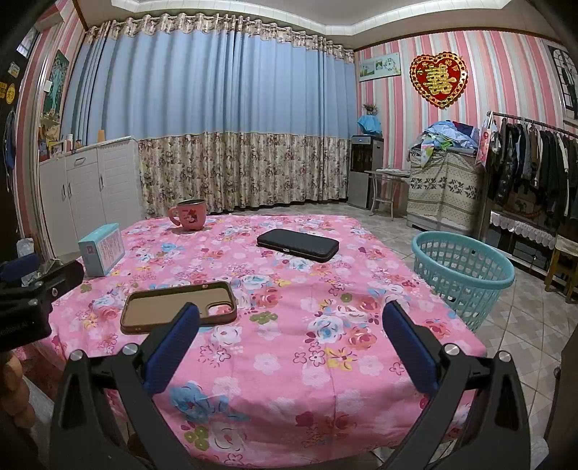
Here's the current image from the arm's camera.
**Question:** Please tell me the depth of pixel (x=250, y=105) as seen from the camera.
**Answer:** Around 2.253 metres

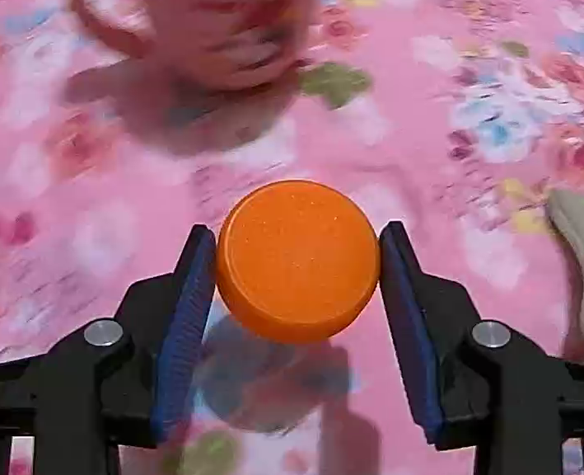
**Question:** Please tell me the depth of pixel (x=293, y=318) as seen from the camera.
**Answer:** Around 0.110 metres

